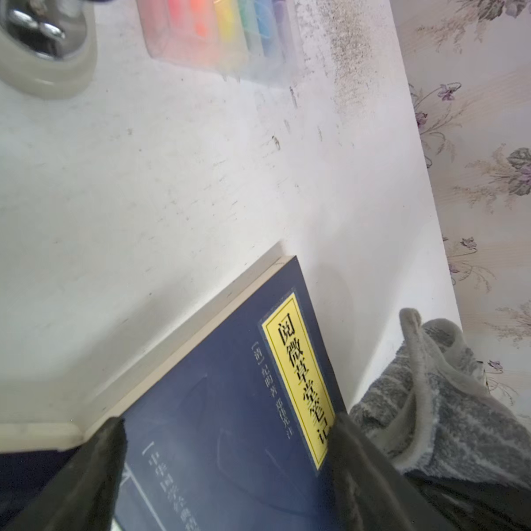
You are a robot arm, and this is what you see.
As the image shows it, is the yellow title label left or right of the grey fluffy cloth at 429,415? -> left
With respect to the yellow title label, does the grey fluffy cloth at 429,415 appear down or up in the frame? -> down
